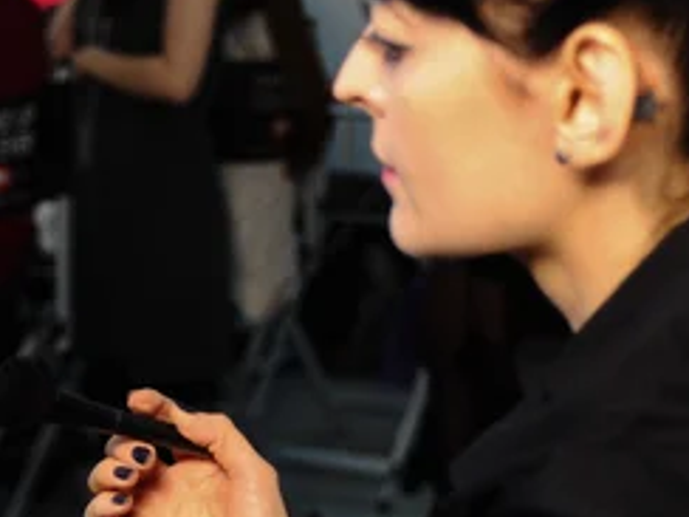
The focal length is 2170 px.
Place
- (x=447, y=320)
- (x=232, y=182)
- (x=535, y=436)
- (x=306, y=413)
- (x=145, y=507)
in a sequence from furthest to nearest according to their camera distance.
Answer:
(x=306, y=413), (x=232, y=182), (x=447, y=320), (x=145, y=507), (x=535, y=436)

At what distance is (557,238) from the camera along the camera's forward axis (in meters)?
0.95

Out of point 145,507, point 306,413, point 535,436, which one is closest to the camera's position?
point 535,436

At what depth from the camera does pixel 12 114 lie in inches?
121

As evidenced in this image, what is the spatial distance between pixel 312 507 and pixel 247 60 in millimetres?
933

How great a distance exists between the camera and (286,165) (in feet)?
12.3

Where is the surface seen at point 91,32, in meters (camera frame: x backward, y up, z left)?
(-3.31, 0.35, 0.39)

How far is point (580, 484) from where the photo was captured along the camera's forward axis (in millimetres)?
847

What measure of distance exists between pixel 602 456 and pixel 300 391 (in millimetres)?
4029

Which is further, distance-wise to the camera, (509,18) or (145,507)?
(145,507)

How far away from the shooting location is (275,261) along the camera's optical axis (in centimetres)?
380

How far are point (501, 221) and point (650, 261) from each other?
2.5 inches

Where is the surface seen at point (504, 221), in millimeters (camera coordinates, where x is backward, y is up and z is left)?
(-936, 16, -68)

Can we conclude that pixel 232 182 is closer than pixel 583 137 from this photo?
No

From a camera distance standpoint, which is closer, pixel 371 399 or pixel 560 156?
pixel 560 156

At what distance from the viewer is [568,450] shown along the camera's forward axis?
861mm

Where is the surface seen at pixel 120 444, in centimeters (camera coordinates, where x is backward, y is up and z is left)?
(-120, -10, 12)

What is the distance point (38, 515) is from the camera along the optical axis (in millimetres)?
3941

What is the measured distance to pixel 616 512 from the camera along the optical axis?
0.84 metres

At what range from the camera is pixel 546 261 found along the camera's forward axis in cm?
97

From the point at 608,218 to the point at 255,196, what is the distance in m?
2.78

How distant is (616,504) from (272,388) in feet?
13.2

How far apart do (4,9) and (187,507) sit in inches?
80.3
